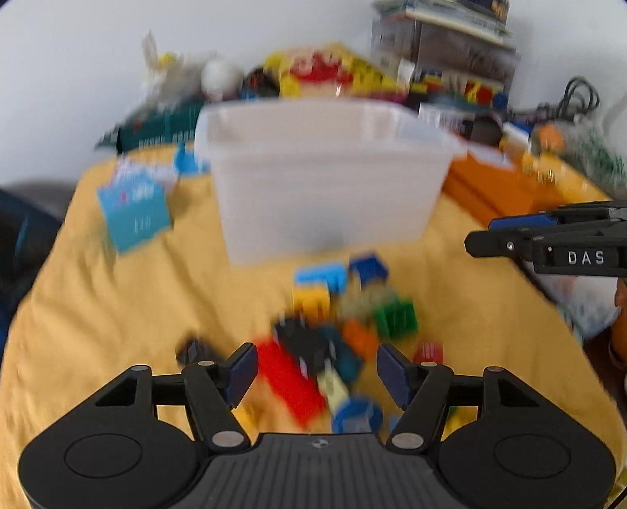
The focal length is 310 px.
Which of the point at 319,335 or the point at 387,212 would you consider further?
the point at 387,212

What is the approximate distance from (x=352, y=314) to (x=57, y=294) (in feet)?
1.016

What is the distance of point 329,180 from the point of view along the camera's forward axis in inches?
10.38

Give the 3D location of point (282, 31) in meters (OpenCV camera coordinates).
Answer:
(-0.074, -0.540, 0.585)

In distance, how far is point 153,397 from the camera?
0.253 feet

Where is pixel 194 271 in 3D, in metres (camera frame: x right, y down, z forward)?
(-0.122, 0.016, 0.297)

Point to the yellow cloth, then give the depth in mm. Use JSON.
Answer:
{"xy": [113, 317], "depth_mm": 238}

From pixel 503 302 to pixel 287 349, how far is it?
0.786 feet

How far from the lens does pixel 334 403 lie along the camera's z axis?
18.7cm

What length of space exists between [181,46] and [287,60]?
0.283 metres

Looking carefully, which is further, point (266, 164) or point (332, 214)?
point (332, 214)

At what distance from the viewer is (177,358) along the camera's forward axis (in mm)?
213

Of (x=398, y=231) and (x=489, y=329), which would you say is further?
(x=398, y=231)

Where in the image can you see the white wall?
(93,52)

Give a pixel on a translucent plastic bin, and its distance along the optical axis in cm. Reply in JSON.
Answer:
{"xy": [321, 187], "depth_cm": 26.7}

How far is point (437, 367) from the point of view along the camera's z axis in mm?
97

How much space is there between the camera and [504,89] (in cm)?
52.2

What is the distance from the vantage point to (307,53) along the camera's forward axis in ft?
1.651

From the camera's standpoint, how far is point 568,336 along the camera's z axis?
0.803ft

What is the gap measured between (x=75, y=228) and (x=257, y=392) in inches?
13.50
